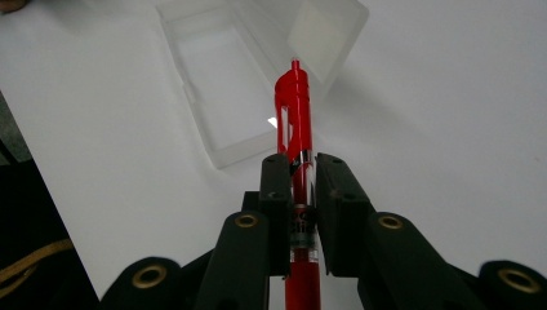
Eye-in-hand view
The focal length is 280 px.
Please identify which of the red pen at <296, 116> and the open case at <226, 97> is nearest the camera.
red pen
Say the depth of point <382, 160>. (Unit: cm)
18.8
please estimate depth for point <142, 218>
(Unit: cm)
17.7
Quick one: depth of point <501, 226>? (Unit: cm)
15.8
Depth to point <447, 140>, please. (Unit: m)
0.194
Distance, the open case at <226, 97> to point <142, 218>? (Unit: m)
0.114
